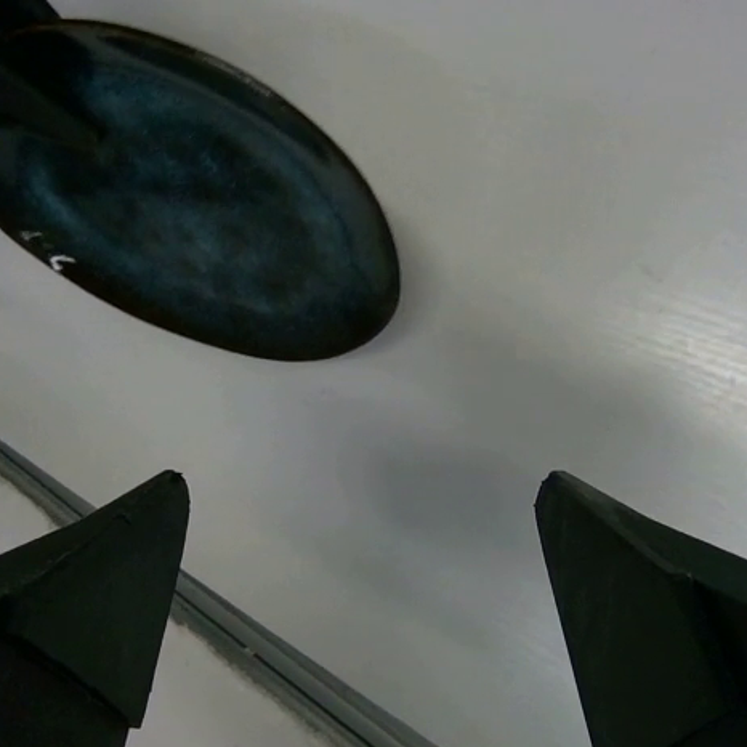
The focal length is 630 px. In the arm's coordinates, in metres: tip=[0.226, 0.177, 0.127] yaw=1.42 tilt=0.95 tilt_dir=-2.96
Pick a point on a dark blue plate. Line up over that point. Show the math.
Dark blue plate: pixel (214, 217)
Going straight down, the gripper lands at: (497, 448)
Error right in the image ≈ -0.097 m
Error up in the image ≈ 0.095 m
Image right, in the arm's axes = (cos(yaw), sin(yaw)) = (cos(1.42), sin(1.42)) = (0.150, 0.989)
Image up, in the arm's axes = (-sin(yaw), cos(yaw)) = (-0.989, 0.150)
Move = error right · image right + error up · image up = -0.097 · (0.150, 0.989) + 0.095 · (-0.989, 0.150) = (-0.109, -0.082) m
Target = tip + move = (0.226, 0.177) + (-0.109, -0.082) = (0.117, 0.095) m
Length of the move = √((-0.109)² + (-0.082)²) = 0.136 m
Lined up already (within 0.02 m)? 0.136 ≥ 0.02, so no
